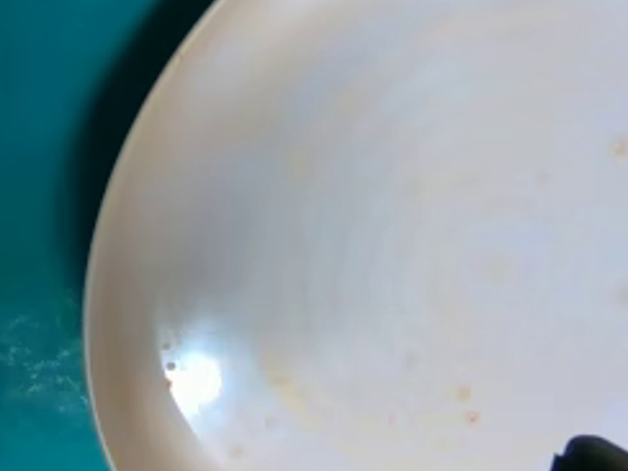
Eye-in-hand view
Prompt: Is the surface at column 158, row 315 out past 24 cm from the camera? Write 1 for yes and 0 for no.
Response: 0

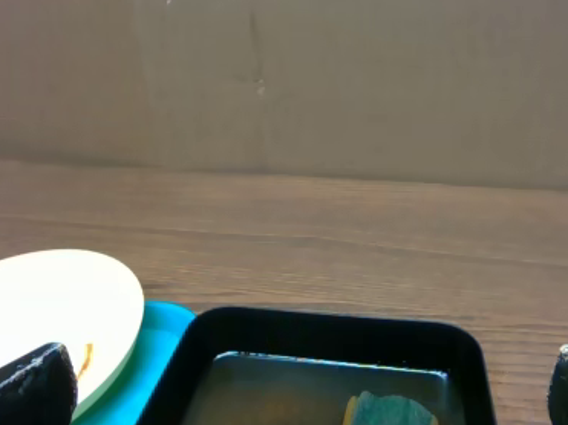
Prompt: Is the surface at column 288, row 217 out past 30 cm from the camera? Write 1 for yes and 0 for no.
Response: 1

